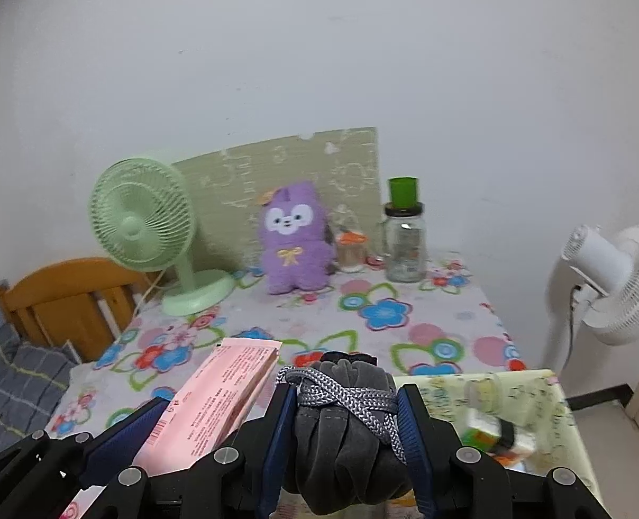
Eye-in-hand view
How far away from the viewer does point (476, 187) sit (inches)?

About 25.4 in

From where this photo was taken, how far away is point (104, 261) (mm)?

About 761 mm

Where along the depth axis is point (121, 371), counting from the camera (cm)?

About 46.7 cm

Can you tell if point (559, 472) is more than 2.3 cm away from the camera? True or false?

True

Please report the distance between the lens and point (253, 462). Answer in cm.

About 7.0 cm

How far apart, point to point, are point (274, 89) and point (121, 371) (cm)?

About 60.8 cm

